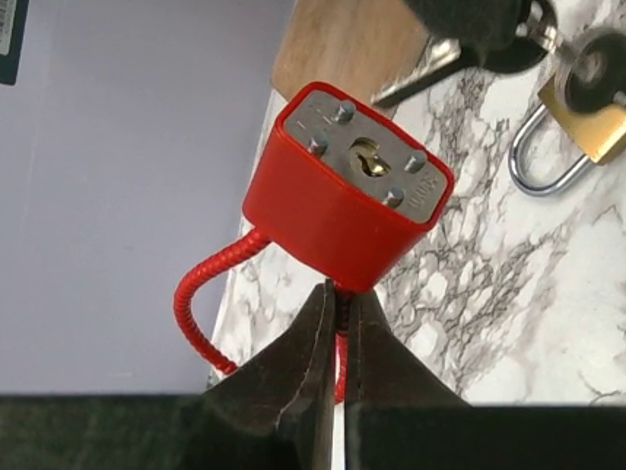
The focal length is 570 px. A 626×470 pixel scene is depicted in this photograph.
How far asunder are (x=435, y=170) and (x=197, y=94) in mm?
599

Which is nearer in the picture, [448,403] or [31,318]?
[448,403]

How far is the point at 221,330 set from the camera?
77.0cm

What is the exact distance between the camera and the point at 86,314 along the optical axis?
0.712 meters

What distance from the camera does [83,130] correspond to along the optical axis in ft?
2.053

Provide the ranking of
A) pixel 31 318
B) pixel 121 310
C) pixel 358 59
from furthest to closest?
pixel 121 310 > pixel 31 318 > pixel 358 59

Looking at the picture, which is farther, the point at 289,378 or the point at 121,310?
the point at 121,310

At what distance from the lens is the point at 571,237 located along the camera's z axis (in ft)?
1.125

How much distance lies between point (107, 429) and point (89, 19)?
0.629 meters

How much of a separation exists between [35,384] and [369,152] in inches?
28.64

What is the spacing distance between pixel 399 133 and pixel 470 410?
0.079m

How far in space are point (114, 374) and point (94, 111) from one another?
1.112ft

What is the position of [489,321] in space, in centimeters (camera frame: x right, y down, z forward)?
(12.5, 6.1, 39.3)

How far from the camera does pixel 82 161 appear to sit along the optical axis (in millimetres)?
638

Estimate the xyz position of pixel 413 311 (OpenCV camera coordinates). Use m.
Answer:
(0.082, 0.062, 0.461)

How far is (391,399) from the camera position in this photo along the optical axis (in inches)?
3.03

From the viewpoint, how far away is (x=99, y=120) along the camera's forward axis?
2.064 feet

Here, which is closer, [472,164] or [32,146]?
[472,164]

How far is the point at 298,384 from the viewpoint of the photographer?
0.084m

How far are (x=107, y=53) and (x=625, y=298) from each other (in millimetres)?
535

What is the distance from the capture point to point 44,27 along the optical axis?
1.867 feet

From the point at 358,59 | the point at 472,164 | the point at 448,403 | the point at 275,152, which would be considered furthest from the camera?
the point at 358,59

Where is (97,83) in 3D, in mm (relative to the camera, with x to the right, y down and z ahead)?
(-222, -157, 613)
